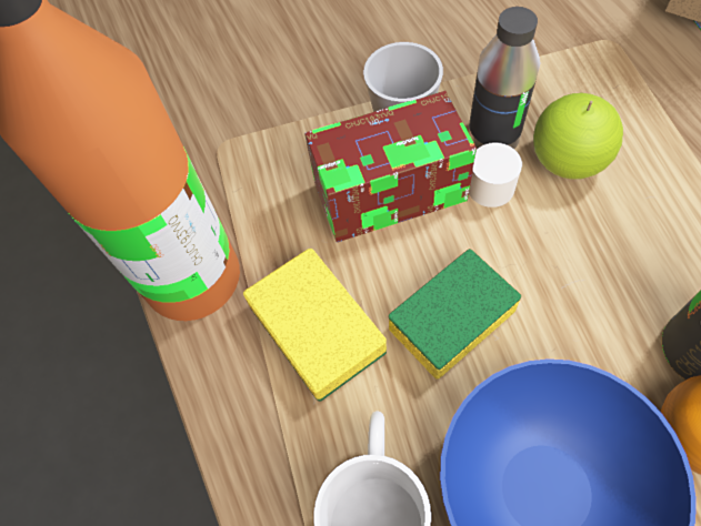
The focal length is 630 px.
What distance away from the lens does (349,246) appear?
56.8 centimetres

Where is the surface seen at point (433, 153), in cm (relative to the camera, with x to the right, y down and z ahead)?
(6.8, -8.9, 51.3)

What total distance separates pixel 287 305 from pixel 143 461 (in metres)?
0.757

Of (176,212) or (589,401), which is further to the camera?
(589,401)

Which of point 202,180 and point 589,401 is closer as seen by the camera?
point 589,401

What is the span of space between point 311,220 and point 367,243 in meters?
0.058

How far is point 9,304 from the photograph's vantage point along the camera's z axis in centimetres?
128.7

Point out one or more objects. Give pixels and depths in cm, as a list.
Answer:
- box [391,164]: 51.1 cm
- mug [372,513]: 45.9 cm
- cylinder [494,174]: 54.9 cm

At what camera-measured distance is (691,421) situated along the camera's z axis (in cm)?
42.3

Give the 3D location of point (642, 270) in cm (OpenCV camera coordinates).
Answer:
(25.1, 0.6, 53.8)

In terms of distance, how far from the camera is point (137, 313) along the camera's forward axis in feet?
4.127

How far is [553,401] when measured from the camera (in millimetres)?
469

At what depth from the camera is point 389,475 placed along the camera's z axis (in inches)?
17.59

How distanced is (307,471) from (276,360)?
9.4 cm

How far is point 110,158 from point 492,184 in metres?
0.321

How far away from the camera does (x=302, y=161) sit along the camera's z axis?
61.6cm

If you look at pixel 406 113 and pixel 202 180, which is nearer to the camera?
pixel 406 113

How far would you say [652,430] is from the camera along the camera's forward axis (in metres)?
0.430
